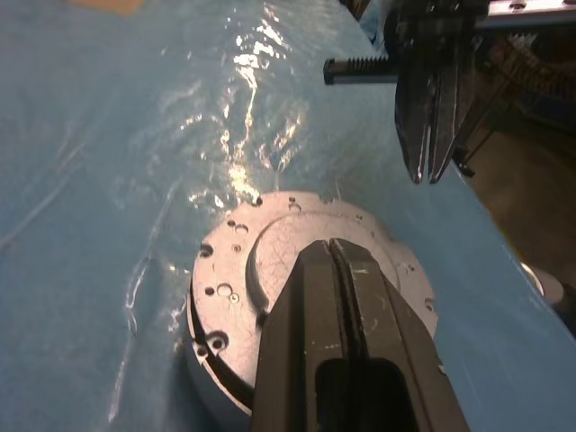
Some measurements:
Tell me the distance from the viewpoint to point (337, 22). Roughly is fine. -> 24 in
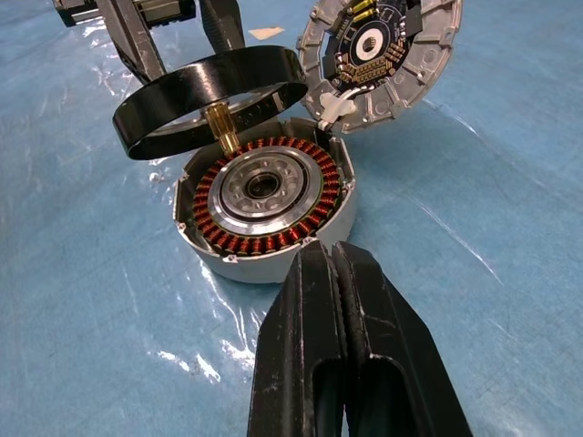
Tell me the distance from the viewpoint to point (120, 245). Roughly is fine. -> 9 in
